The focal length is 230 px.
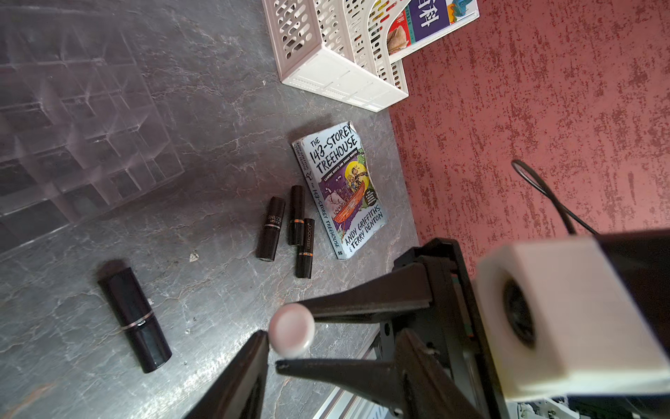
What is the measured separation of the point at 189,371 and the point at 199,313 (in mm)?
46

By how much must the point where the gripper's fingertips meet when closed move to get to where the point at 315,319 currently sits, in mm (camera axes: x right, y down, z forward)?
(-9, 8, 36)

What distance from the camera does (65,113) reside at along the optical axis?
0.583ft

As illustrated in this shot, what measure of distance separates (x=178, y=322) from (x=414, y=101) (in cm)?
73.9

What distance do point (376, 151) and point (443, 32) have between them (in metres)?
0.256

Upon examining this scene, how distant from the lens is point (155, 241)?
20.9 cm

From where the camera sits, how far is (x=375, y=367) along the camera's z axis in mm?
111

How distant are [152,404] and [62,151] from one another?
0.197 m

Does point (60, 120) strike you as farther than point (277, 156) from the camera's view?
No

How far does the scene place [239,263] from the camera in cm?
26.6

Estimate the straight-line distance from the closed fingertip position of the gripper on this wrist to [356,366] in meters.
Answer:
0.027

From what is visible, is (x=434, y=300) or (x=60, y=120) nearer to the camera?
(x=434, y=300)

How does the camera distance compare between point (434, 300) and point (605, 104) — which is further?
point (605, 104)

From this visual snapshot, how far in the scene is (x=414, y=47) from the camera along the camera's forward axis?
0.503 meters

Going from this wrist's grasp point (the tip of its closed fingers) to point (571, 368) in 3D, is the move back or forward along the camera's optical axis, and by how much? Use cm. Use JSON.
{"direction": "back", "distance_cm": 4.6}

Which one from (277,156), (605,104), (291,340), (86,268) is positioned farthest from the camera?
(605,104)

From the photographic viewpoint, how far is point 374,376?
4.28 inches

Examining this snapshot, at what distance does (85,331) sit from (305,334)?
0.186 metres

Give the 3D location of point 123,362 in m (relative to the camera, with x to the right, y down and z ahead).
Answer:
(-0.162, 0.112, 0.182)

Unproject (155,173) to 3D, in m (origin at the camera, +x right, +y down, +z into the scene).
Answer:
(-0.163, -0.030, 0.217)

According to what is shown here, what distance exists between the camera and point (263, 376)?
0.089 metres

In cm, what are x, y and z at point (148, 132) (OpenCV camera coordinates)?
(-17.0, -6.6, 21.8)

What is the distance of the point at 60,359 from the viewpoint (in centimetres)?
15.8

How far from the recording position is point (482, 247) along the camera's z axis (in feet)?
2.203

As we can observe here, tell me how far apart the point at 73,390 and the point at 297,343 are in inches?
7.42

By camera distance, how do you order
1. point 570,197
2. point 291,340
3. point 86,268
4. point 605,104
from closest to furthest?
1. point 291,340
2. point 86,268
3. point 605,104
4. point 570,197

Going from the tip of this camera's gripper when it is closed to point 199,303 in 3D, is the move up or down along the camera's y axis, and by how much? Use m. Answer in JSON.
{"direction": "down", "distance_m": 0.037}
